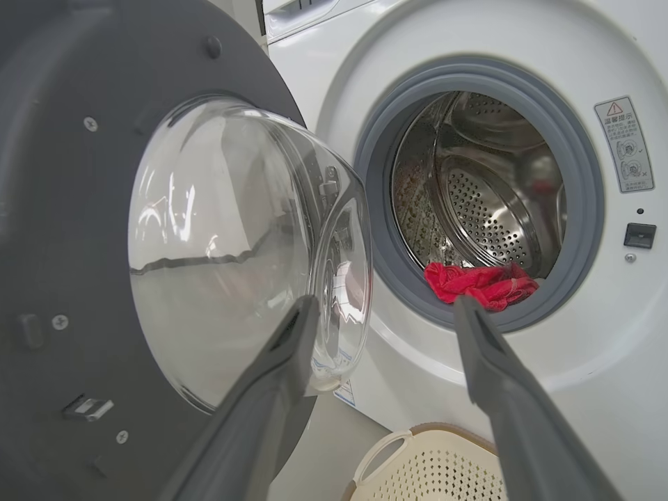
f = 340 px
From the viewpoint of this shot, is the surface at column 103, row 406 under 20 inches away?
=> Yep
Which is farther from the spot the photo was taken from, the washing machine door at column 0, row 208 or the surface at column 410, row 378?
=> The surface at column 410, row 378
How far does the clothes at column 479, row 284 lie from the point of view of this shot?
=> Roughly 19.1 inches
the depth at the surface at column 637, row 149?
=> Roughly 10.4 inches
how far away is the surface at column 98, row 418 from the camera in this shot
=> Roughly 7.6 inches
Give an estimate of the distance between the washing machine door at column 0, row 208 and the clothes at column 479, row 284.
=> Roughly 19.2 inches
